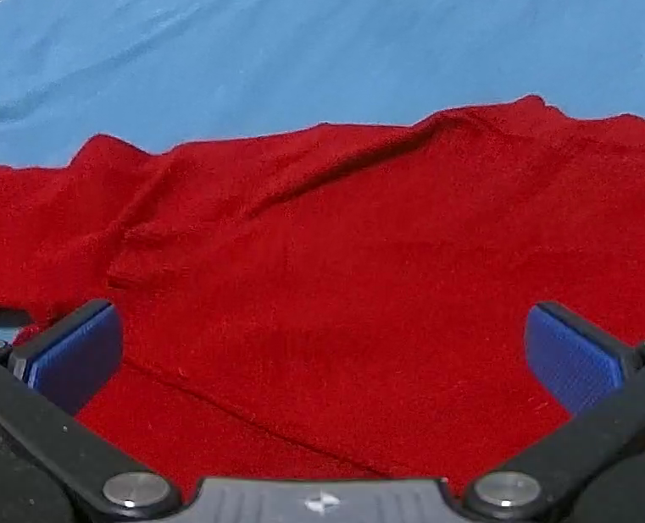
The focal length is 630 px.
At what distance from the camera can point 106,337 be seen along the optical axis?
0.371ft

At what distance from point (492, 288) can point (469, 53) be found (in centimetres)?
20.2

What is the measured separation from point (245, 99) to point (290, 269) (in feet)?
0.515

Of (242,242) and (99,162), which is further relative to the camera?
(99,162)

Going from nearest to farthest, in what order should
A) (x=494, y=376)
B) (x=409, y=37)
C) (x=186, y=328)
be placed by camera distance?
(x=494, y=376)
(x=186, y=328)
(x=409, y=37)

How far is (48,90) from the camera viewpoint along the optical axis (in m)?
0.430

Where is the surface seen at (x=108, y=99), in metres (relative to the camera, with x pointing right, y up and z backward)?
(-0.150, 0.110, -0.412)

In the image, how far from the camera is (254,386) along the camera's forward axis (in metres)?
0.237

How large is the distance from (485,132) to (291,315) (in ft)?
0.498

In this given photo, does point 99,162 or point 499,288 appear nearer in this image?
point 499,288

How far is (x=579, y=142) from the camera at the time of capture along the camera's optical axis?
12.06 inches

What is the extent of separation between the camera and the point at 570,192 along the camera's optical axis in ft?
0.920

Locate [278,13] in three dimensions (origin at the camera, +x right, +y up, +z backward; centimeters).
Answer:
(-3.5, 19.5, -46.9)

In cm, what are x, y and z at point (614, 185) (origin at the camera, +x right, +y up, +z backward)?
(14.0, 3.3, -27.9)

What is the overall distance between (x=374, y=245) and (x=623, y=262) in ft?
0.361

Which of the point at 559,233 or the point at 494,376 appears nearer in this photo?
the point at 494,376

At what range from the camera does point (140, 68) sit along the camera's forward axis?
43.5 cm

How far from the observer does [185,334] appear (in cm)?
25.8

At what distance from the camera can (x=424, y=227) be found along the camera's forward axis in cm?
28.3

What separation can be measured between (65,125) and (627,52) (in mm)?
381

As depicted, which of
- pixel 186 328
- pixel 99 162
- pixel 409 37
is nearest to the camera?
pixel 186 328

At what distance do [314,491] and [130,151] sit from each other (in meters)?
0.332

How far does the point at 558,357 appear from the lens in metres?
0.112
